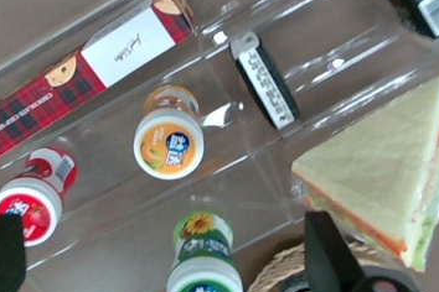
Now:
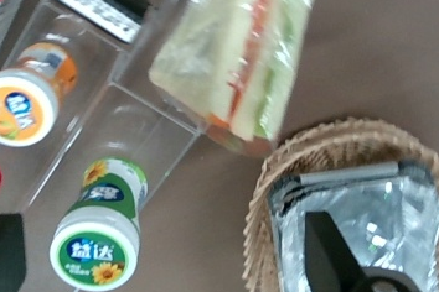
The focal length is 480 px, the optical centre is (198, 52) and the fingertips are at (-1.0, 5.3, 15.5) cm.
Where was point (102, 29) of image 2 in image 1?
[265, 110]
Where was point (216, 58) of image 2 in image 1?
[403, 195]
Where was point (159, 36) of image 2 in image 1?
[310, 138]
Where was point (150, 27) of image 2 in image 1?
[302, 126]
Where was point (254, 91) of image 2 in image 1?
[418, 229]
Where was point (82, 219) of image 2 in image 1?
[214, 269]
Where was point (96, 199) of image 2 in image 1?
[218, 253]
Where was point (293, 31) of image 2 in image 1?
out of view
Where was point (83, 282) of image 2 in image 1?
out of view
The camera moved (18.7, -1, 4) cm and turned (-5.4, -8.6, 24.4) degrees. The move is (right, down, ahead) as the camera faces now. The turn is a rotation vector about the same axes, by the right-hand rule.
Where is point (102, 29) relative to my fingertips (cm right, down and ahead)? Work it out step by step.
Match in image 1: (265, 110)
Lens distortion: small
Without the rotation = (265, 110) rotated by (5.4, 8.6, -24.4) degrees = (347, 18)
Shift in x = 347 - 102 = 245 px
Pixels from centre = 347 - 198 = 149 px
Depth = (focal length × move right - pixels from centre × move ahead) / shift = (480 × 18.7 - 149 × 4) / 245 = (8976 - 596) / 245 = 8380 / 245 = 34.2 cm
Right of the camera = (x - centre x) × depth / focal length = (102 - 198) × 34.2 / 480 = -6.8 cm
Down from the camera = (y - centre y) × depth / focal length = (29 - 52) × 34.2 / 480 = -1.6 cm
Offset = (right, down, depth) - fingertips = (-6.8, -1.6, 34.2) - (-1.0, 5.3, 15.5) = (-5.8, -6.9, 18.7) cm
Would the fingertips close on that exact spot? no
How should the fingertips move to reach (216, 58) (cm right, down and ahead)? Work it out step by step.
Match in image 1: (403, 195)
Lens distortion: small
Without the rotation = (403, 195) rotated by (5.4, 8.6, -24.4) degrees = (524, 39)
Shift in x = 524 - 216 = 308 px
Pixels from centre = 524 - 198 = 326 px
Depth = (focal length × move right - pixels from centre × move ahead) / shift = (480 × 18.7 - 326 × 4) / 308 = (8976 - 1304) / 308 = 7672 / 308 = 24.9 cm
Right of the camera = (x - centre x) × depth / focal length = (216 - 198) × 24.9 / 480 = 0.9 cm
Down from the camera = (y - centre y) × depth / focal length = (58 - 52) × 24.9 / 480 = 0.3 cm
Offset = (right, down, depth) - fingertips = (0.9, 0.3, 24.9) - (-1.0, 5.3, 15.5) = (1.9, -5.0, 9.4) cm
Would the fingertips close on that exact spot? no
